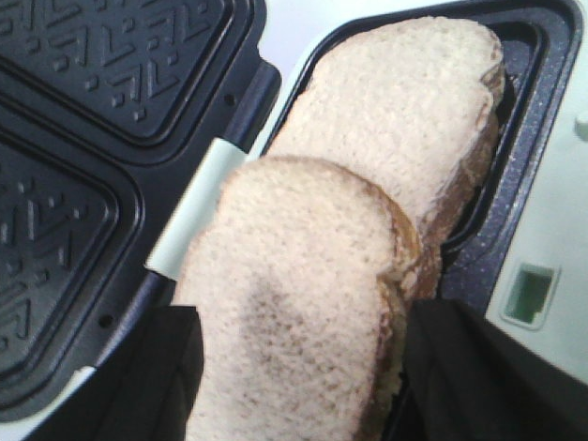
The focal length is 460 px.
So which is further, the spot at (284,346) or the spot at (485,26)? Tell me briefly.
I'd go with the spot at (485,26).

Does the spot at (518,83) lie beyond 3 inches of the camera? Write 1 for yes and 0 for no.
1

Estimate the distance between the camera and the spot at (384,297). (Unit: inches) Tell me briefly.
Around 5.0 inches.

